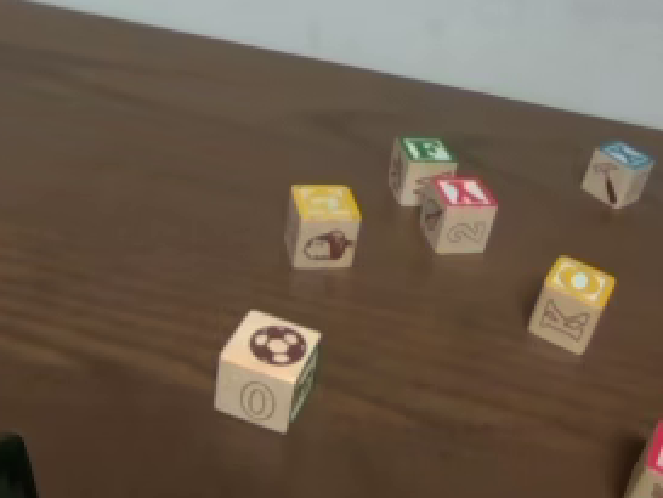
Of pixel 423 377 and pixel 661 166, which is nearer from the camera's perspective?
pixel 423 377

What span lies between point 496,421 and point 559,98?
349mm

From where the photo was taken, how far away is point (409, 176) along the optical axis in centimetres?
44.5

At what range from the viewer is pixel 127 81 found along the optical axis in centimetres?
53.1

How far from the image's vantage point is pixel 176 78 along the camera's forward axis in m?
0.545

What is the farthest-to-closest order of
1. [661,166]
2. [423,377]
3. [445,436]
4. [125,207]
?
[661,166]
[125,207]
[423,377]
[445,436]

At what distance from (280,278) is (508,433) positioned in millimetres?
131

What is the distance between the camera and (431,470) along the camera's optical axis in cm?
30.7

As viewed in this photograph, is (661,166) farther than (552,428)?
Yes

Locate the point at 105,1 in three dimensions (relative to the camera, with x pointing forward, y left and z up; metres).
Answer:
(0.605, 0.169, 0.188)

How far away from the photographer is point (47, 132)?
0.464 m

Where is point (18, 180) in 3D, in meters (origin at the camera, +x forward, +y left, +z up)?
(0.422, 0.160, 0.036)

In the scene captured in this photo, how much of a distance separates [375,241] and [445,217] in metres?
0.041

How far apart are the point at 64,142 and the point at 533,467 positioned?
12.13 inches

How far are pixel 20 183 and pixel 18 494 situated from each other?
1.141 ft

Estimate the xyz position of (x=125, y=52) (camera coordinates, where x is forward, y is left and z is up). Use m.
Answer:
(0.565, 0.144, 0.139)

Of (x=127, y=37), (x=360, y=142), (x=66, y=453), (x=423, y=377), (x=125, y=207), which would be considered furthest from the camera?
(x=127, y=37)

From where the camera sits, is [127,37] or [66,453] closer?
[66,453]

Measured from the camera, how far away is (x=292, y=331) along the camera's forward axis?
0.312 meters

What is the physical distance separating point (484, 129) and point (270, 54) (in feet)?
0.570

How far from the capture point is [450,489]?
0.301 m

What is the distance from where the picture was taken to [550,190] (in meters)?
0.497

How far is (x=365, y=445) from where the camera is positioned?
0.312 metres
